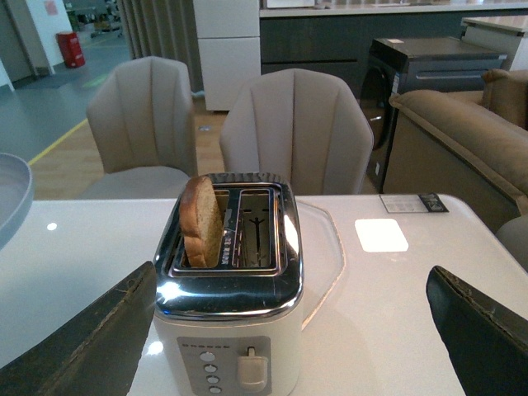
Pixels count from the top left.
Looking at the wrist feed, should the fingers be moved up or down to point at the toaster?
a) down
b) up

a

How far left or right should I steer the arm to line up with the bread?
a) left: 7.5 cm
b) right: 7.5 cm

a

do i go right to grab the toaster?
a) Yes
b) No

b

Give me the range from the camera to the toaster.
a) 27.4 cm
b) 104.2 cm
c) 53.4 cm
d) 14.0 cm

a

In the direction the fingers point, how far is the plate at [17, 187] ahead of the jaws?
a) 11.7 cm
b) 22.5 cm
c) 43.4 cm

b

Distance from the jaw tips to the bread along the approach axis?
a) 91.9 cm
b) 189.5 cm
c) 44.5 cm
d) 21.6 cm

d

For alignment with the plate at [17, 187], would you move the gripper left or right?
a) left
b) right

a

